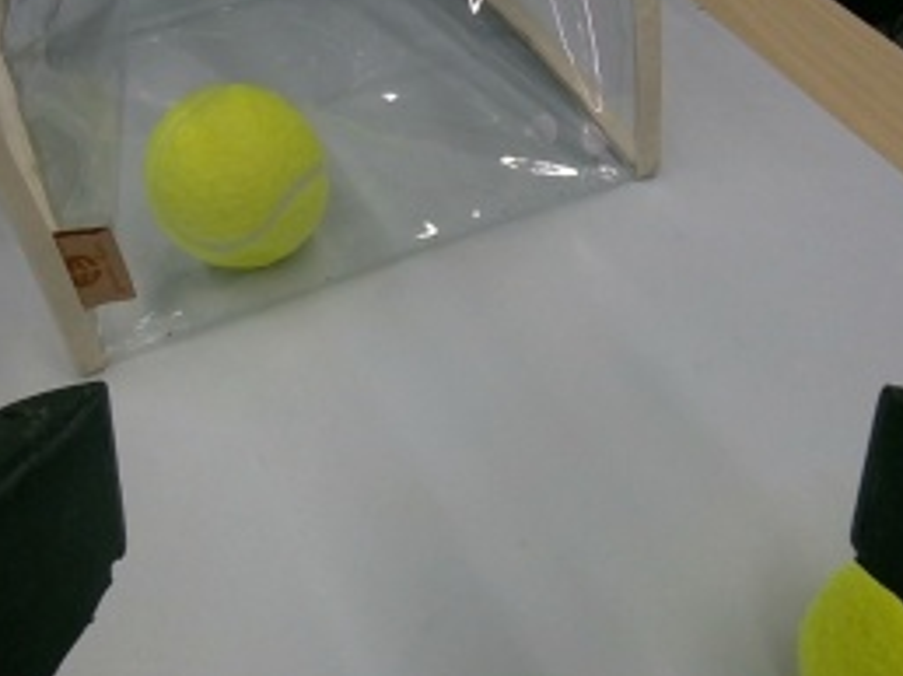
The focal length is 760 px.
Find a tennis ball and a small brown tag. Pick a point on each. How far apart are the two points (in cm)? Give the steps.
Tennis ball: at (236, 155), depth ~ 25.4 cm
Small brown tag: at (85, 246), depth ~ 24.3 cm
Offset in the image plane ~ 5.6 cm
Depth offset = 25.4 - 24.3 = 1.1 cm
Straight-line distance = sqrt(offset in the image plane**2 + depth offset**2) = sqrt(5.6**2 + 1.1**2) = 5.7 cm
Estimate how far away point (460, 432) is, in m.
0.263
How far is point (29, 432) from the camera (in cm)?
7.5
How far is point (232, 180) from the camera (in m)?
0.254
